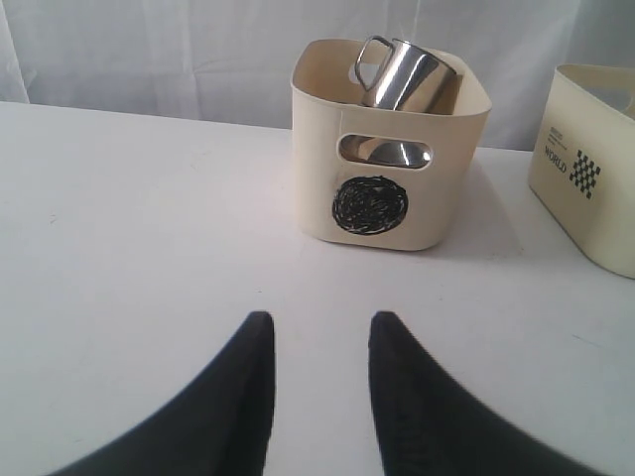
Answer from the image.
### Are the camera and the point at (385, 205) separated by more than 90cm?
No

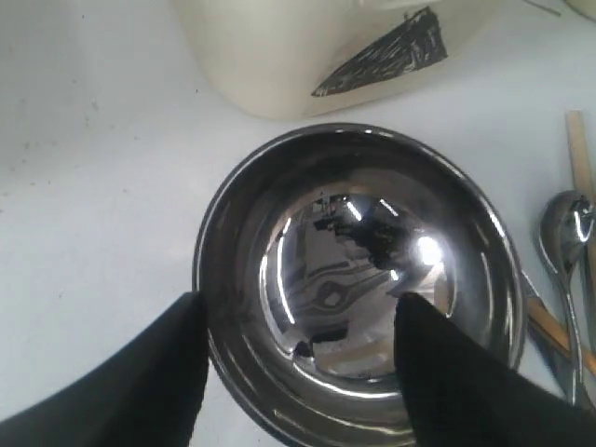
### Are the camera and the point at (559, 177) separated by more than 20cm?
Yes

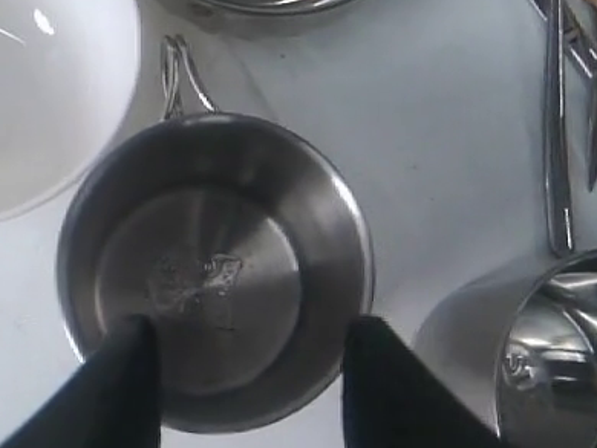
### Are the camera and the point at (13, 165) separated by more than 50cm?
No

